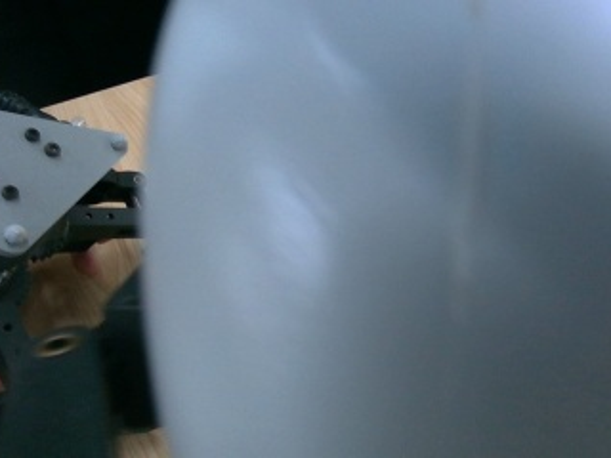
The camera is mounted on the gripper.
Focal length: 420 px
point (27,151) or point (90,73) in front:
point (27,151)
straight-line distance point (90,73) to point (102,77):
2.7 cm
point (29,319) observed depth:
23.6 cm
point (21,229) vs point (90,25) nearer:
point (21,229)
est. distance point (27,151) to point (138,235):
8.9 cm
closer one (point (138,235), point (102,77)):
point (138,235)
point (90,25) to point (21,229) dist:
106.9 cm
